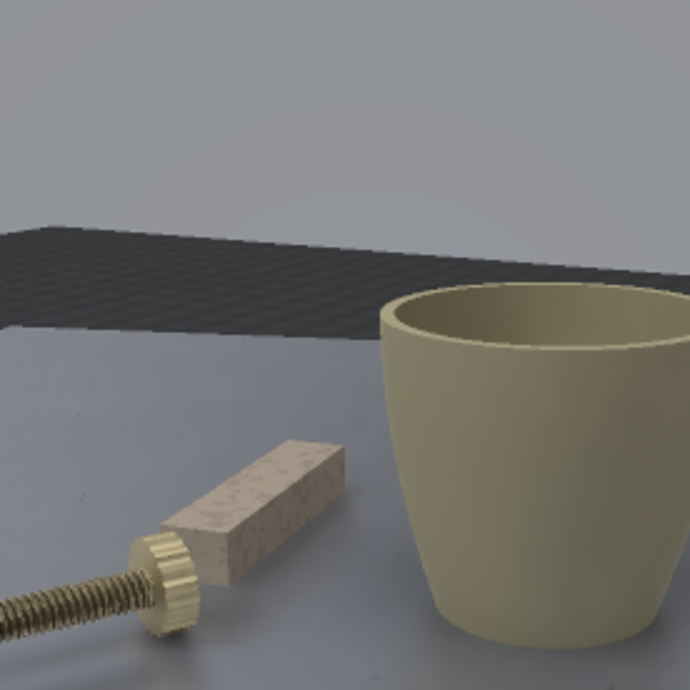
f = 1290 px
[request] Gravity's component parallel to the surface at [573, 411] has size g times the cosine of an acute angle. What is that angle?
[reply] about 5 deg
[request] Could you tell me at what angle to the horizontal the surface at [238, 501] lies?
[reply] about 0 deg
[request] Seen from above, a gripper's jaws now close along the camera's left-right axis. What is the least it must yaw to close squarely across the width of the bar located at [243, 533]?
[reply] about 22 deg
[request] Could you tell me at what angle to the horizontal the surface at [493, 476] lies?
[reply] about 82 deg
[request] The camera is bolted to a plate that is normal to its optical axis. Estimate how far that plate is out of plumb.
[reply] about 12 deg
